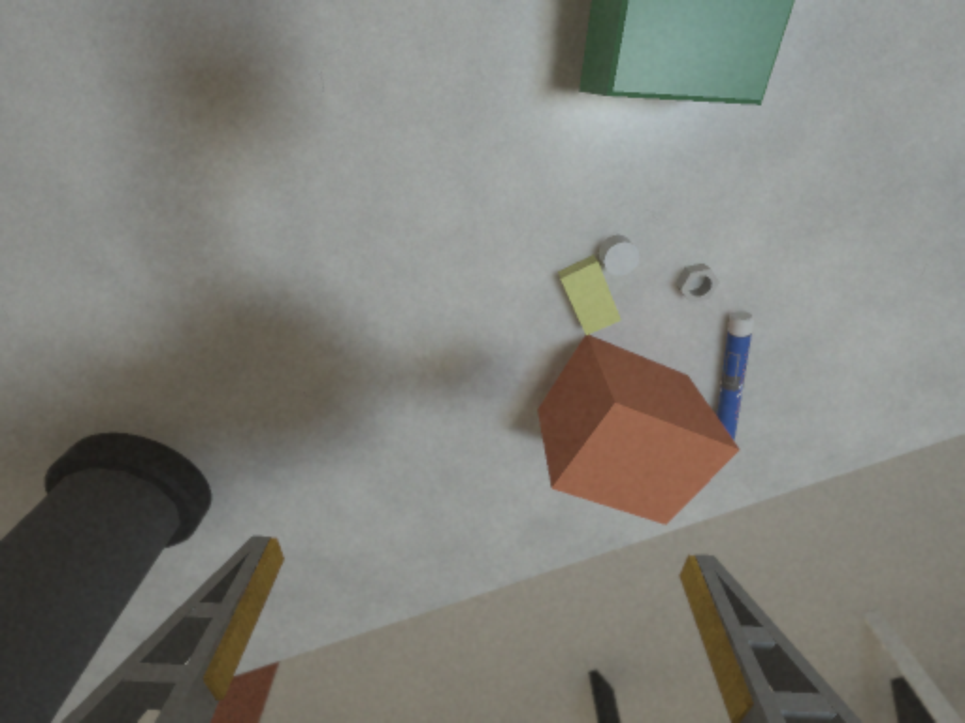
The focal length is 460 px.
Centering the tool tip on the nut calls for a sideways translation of 11 cm right.
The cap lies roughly 15 cm from the fingertips.
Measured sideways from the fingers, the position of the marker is 13 cm right.
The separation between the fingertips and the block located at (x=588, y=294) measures 15 cm.
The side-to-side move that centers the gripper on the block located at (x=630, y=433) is 6 cm right.
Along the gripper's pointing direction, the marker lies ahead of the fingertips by 14 cm.
